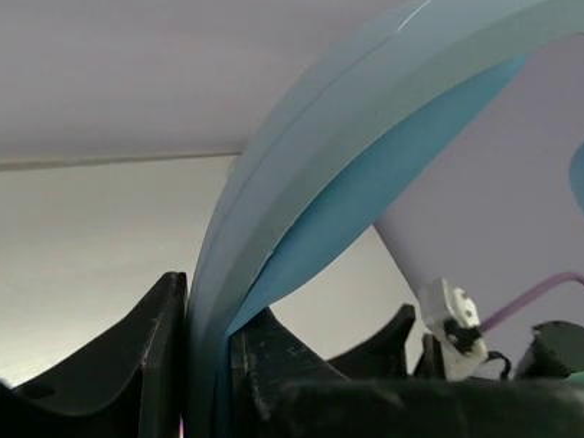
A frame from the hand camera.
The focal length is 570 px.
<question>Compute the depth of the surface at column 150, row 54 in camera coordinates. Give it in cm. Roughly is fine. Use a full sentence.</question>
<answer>The camera sees the surface at column 150, row 54 at a depth of 64 cm.</answer>
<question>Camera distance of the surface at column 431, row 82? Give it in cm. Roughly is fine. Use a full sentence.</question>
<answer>The depth of the surface at column 431, row 82 is 9 cm.</answer>
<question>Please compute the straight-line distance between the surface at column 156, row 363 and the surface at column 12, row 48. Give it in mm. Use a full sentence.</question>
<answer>The 3D distance between the surface at column 156, row 363 and the surface at column 12, row 48 comes to 550 mm.</answer>
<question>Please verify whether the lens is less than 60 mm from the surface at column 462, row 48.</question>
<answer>Nope.</answer>
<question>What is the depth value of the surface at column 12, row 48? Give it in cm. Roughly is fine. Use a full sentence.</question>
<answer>The range from the camera to the surface at column 12, row 48 is 53 cm.</answer>
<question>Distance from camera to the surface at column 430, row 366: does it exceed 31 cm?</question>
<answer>Yep.</answer>
